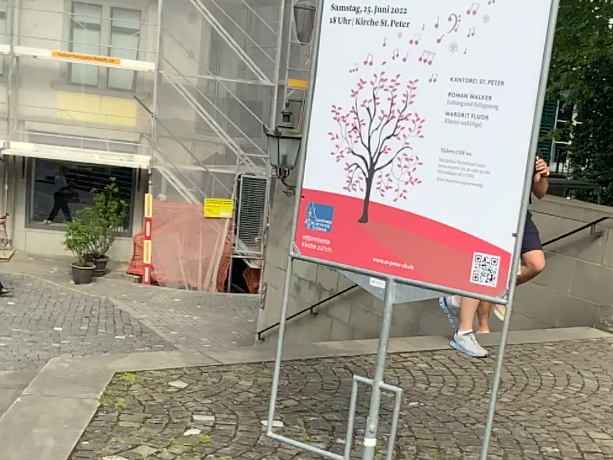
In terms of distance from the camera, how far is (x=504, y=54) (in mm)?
3258

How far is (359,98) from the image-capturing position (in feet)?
12.0

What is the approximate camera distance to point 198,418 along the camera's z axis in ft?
14.9

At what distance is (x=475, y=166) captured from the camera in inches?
131

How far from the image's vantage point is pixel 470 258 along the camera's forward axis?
132 inches

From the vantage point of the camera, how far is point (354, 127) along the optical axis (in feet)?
12.0

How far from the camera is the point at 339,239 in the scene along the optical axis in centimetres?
367
